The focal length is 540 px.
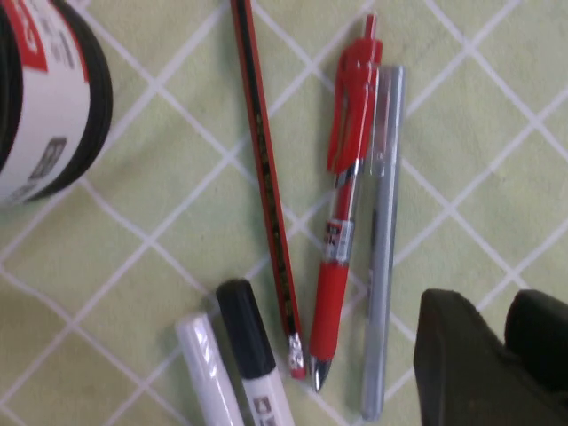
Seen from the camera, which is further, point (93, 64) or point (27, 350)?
point (27, 350)

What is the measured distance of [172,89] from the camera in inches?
8.35

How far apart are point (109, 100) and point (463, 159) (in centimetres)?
14.1

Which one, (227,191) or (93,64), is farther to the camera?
(227,191)

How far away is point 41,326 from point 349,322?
12.9 cm

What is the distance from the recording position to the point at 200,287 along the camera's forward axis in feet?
0.73

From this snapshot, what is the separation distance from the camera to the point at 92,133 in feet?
0.65

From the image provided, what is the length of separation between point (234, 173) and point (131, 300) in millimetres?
68

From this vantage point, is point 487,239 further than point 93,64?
Yes

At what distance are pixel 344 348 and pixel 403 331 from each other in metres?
0.03

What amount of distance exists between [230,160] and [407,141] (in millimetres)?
72

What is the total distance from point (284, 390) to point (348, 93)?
0.12 metres

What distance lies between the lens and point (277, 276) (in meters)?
0.22

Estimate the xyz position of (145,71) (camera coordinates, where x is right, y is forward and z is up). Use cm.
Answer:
(-5.2, 21.1, 5.8)

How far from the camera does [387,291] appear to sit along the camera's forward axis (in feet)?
0.72

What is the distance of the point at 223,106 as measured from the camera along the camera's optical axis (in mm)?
213

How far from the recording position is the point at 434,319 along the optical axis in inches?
4.10

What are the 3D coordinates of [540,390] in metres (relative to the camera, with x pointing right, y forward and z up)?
(0.036, 0.074, -0.023)

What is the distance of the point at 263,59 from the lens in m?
0.21

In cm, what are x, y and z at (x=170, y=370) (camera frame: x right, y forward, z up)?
(-4.6, 22.9, -6.4)

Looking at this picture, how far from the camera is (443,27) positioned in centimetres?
21.0
